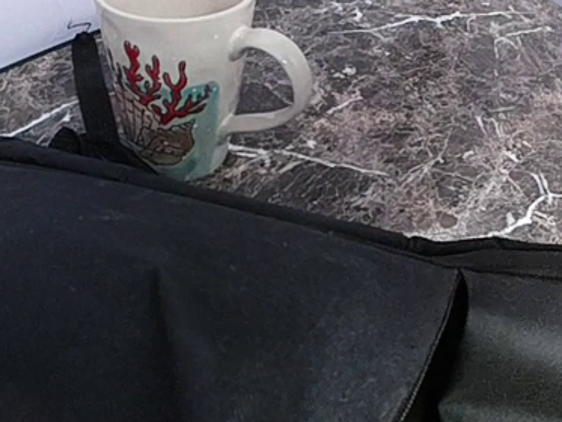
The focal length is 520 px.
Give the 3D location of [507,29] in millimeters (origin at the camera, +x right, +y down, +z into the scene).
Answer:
(281, -224, 574)

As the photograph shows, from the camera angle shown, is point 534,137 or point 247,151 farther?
point 534,137

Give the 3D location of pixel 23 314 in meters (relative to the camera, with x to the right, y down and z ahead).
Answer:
(-0.095, 0.037, 0.172)

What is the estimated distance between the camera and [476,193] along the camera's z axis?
392 mm

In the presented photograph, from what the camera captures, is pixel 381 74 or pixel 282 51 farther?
pixel 381 74

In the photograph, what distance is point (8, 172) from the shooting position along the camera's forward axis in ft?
0.76

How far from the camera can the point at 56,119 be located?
38.0cm

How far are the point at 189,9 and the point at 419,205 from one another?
211 millimetres

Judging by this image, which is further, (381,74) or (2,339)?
(381,74)

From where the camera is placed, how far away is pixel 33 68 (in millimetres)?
415

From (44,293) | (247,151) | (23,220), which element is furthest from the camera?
(247,151)

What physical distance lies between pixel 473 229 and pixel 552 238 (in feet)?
0.25

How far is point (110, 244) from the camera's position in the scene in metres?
0.20

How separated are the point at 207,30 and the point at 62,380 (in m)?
0.18

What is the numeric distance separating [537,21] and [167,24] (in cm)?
56.5

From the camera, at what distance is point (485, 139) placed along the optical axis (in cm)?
43.6

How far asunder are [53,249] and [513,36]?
0.57m

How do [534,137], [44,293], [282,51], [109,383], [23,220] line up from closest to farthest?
[109,383] → [44,293] → [23,220] → [282,51] → [534,137]

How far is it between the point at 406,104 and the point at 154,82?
0.817ft

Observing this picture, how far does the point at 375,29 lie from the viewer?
1.697 ft

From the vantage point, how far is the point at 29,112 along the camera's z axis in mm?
381

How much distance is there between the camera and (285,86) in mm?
435

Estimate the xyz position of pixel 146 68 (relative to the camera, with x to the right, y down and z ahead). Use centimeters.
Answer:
(-7.1, -7.8, 26.7)
